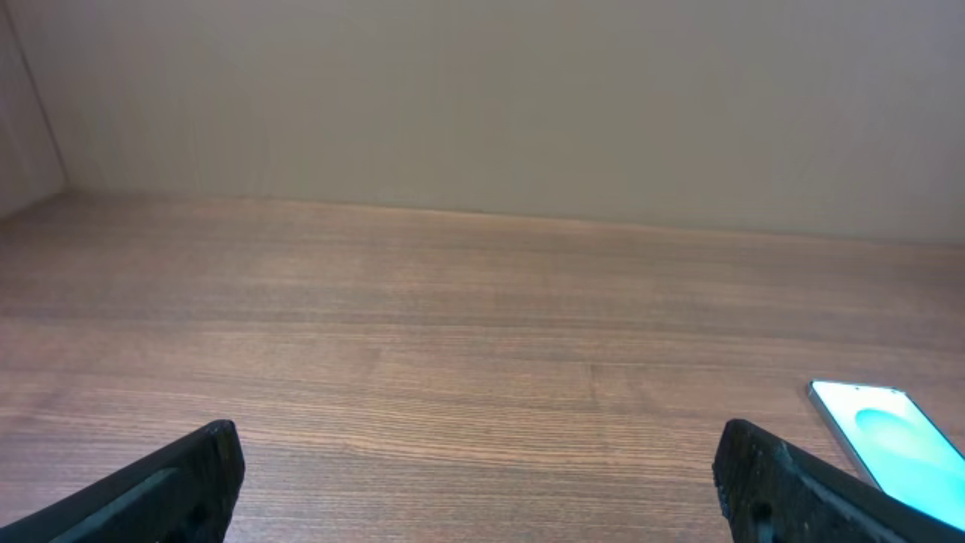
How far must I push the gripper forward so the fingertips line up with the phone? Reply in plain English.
Around 16.2 centimeters forward.

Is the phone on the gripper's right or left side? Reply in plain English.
Right, that's it.

